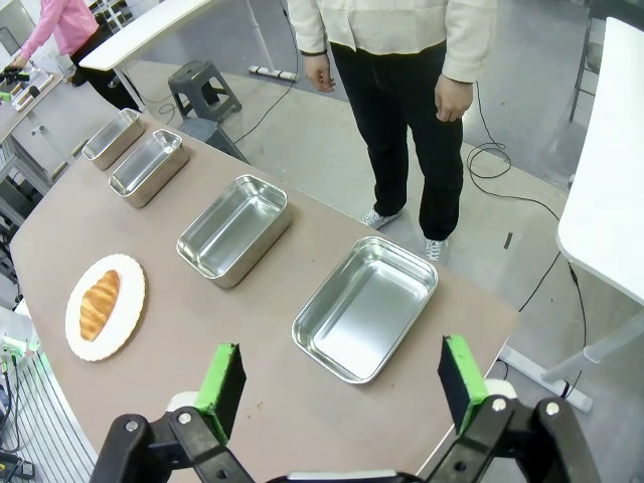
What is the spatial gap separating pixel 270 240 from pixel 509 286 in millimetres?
1169

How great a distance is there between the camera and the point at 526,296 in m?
1.315

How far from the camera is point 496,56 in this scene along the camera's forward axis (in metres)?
2.158

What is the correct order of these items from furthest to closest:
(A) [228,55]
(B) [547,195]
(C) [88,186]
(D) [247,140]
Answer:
1. (A) [228,55]
2. (D) [247,140]
3. (B) [547,195]
4. (C) [88,186]

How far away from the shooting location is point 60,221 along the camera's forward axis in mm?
797

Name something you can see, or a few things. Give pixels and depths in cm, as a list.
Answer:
- bread (99, 301): 58.3 cm

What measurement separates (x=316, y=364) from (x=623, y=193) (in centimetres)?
61.9

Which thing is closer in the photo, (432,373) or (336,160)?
(432,373)

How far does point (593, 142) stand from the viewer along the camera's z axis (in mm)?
566

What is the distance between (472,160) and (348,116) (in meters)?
0.811

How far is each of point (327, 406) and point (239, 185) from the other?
0.396 m

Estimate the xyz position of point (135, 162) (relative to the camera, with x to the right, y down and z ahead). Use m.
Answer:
(-0.446, -0.206, 0.768)

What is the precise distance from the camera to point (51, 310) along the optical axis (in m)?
0.650

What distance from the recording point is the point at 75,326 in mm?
594

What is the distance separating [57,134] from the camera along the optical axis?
2957 millimetres

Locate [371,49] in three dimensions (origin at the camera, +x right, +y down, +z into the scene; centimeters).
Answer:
(11.3, -46.0, 74.5)

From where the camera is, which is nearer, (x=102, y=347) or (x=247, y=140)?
(x=102, y=347)

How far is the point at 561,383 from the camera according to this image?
1071 millimetres
